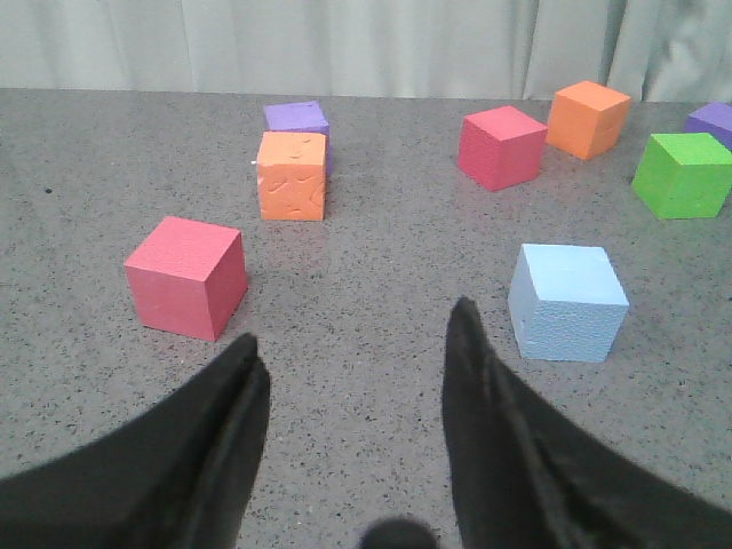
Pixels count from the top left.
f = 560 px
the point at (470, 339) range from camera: 11.1 centimetres
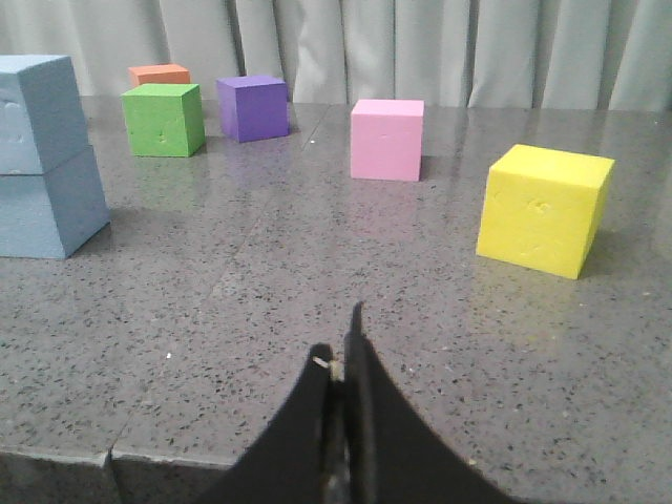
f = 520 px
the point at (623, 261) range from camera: 33.0 centimetres
